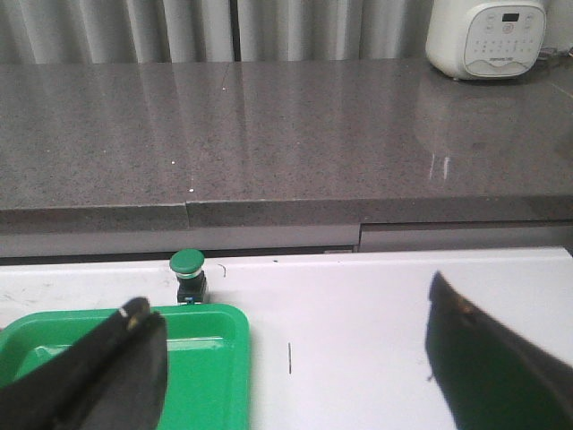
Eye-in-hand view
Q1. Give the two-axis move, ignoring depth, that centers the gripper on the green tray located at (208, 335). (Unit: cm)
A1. Left: 9 cm, down: 24 cm

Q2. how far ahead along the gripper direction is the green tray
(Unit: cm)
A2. About 31 cm

